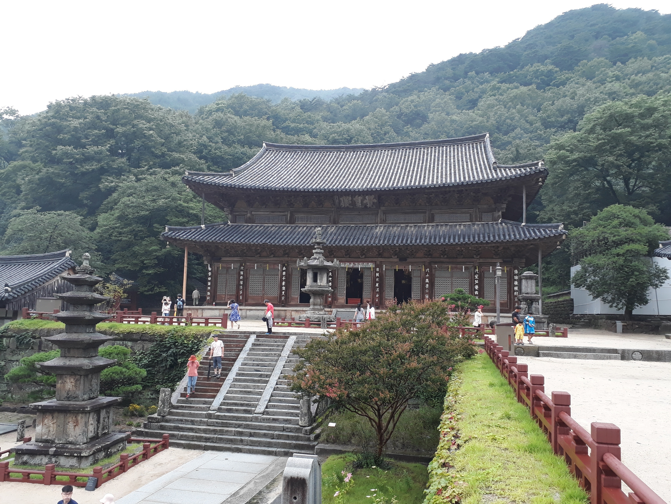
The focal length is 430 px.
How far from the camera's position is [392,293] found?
29.4 metres

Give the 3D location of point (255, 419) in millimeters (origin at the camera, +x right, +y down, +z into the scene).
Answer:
(-2901, 6022, 15680)

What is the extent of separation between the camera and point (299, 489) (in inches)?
220

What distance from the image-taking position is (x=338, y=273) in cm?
3053

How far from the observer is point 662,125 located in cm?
3884

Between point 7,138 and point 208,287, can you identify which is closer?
point 208,287

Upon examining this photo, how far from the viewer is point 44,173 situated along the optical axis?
47125 millimetres

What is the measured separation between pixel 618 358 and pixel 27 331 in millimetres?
27841

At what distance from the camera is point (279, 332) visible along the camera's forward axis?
20812 millimetres

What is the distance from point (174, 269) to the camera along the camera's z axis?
129 ft

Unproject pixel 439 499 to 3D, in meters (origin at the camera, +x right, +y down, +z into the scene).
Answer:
(1.12, 2.66, 4.68)

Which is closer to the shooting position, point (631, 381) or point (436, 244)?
point (631, 381)

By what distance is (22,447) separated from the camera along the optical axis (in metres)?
13.6

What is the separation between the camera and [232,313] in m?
23.1

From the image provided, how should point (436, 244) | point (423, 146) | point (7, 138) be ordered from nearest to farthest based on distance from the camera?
point (436, 244) → point (423, 146) → point (7, 138)

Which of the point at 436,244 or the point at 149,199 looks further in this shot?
the point at 149,199

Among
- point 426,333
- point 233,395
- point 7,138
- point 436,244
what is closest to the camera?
point 426,333

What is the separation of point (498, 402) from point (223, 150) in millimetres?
59972

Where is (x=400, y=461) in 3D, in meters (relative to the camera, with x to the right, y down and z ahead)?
(1.91, 6.13, 12.71)

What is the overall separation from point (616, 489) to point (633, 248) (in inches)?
1140

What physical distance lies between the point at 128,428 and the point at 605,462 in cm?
1809

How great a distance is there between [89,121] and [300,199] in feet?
113

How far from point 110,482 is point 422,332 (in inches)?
388
